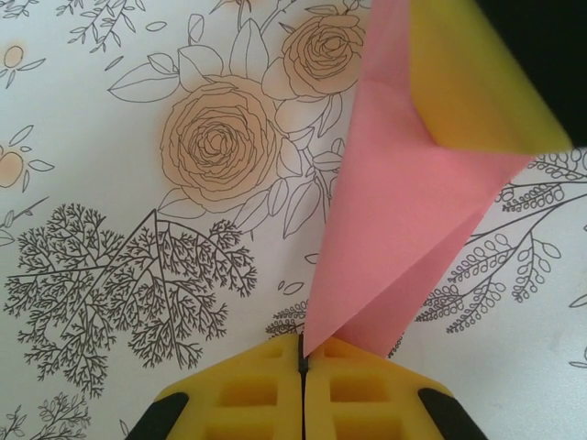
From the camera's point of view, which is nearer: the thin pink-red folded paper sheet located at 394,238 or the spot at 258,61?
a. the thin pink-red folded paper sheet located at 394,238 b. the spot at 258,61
a. the thin pink-red folded paper sheet located at 394,238
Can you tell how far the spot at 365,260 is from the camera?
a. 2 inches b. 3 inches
b. 3 inches
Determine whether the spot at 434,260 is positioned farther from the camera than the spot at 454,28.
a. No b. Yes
b. Yes
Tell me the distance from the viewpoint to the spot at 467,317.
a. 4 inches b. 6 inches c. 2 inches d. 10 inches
a. 4 inches
